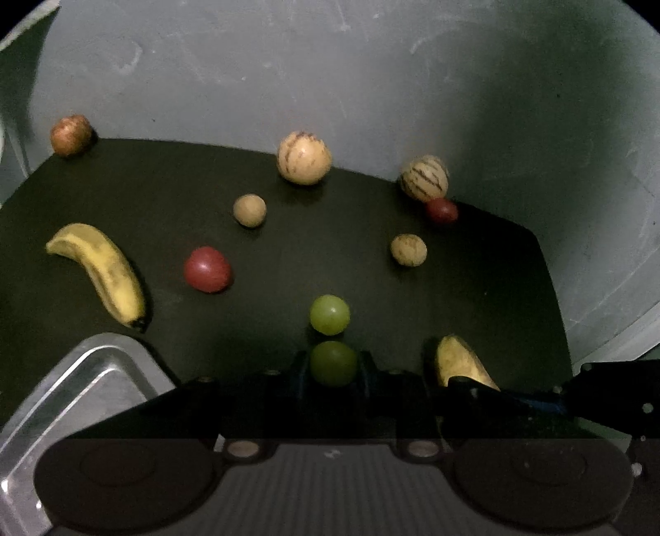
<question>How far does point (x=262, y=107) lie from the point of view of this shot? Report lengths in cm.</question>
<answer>Depth: 27.5 centimetres.</answer>
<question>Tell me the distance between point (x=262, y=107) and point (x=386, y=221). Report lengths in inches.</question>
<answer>I get 7.0 inches.</answer>
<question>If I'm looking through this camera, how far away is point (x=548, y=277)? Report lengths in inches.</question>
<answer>It's roughly 11.2 inches from the lens.</answer>
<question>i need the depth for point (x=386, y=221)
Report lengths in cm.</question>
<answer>Point (x=386, y=221) sits about 28.0 centimetres away.</answer>
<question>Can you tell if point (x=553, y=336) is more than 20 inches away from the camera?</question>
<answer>nope</answer>
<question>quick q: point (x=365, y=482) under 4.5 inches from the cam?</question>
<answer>yep</answer>
